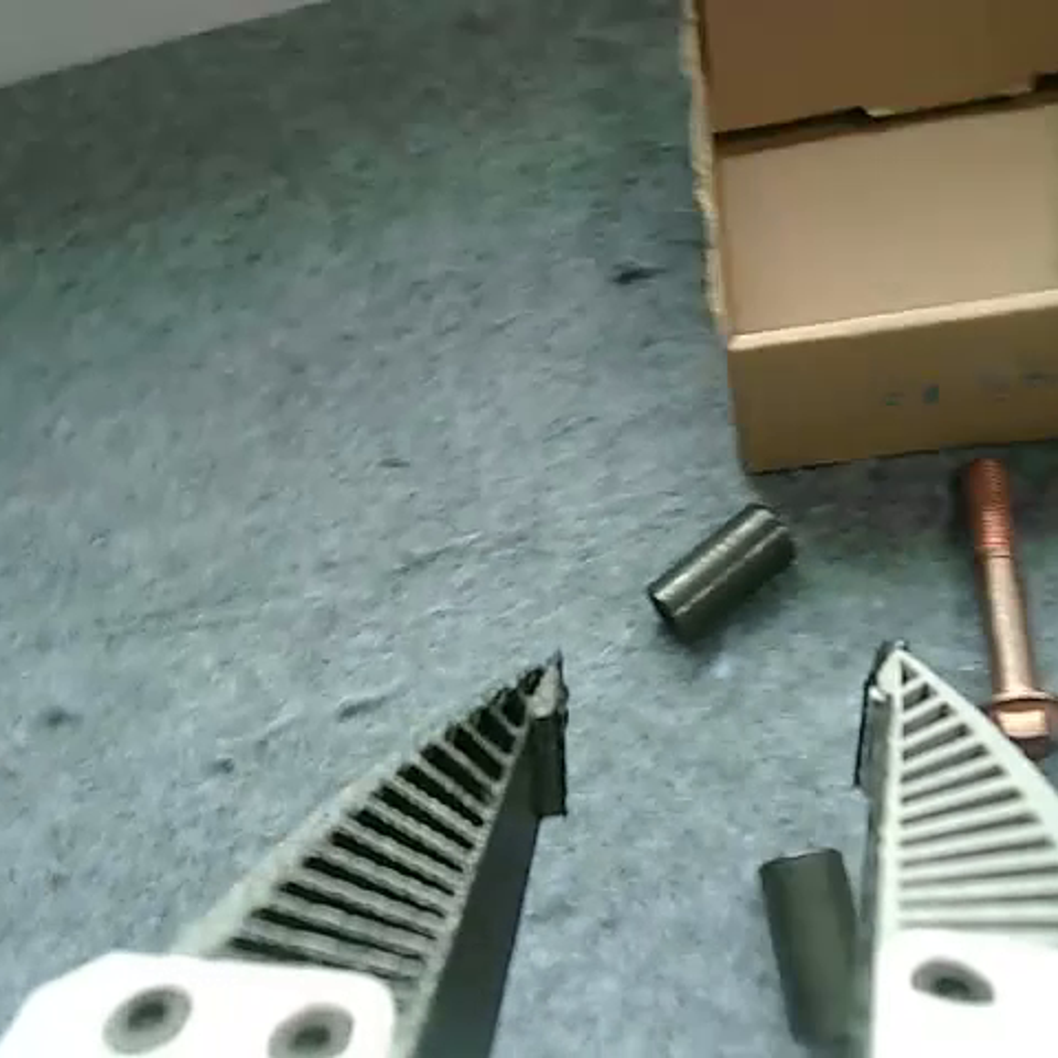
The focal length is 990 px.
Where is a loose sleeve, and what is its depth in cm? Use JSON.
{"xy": [721, 569], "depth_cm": 23.4}
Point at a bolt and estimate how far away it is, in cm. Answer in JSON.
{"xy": [1003, 609], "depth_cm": 22.2}
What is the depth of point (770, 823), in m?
0.22
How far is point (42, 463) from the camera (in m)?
0.32
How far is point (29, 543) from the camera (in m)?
0.30
